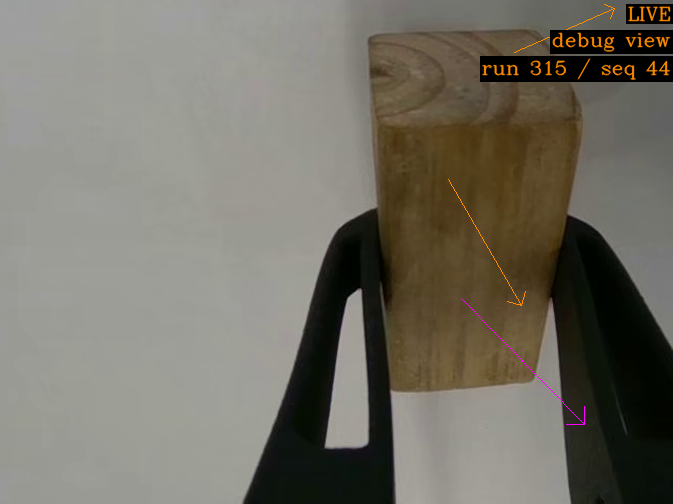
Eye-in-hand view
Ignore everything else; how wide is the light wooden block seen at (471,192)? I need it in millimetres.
Maybe 29 mm.

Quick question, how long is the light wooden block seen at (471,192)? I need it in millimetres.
About 63 mm.

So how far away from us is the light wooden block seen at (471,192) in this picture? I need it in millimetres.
Around 100 mm.

